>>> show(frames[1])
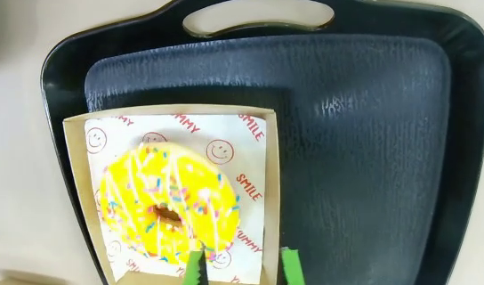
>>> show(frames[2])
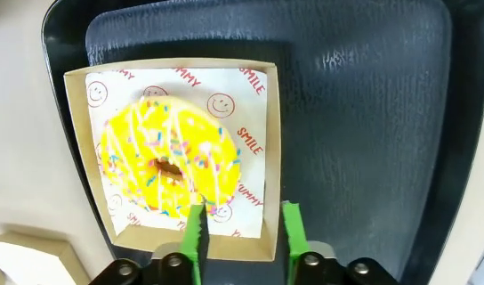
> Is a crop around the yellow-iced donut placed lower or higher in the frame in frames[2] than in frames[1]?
Higher
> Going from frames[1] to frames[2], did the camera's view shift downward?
Yes
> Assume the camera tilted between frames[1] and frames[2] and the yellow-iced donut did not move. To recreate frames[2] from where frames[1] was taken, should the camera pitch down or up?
Down
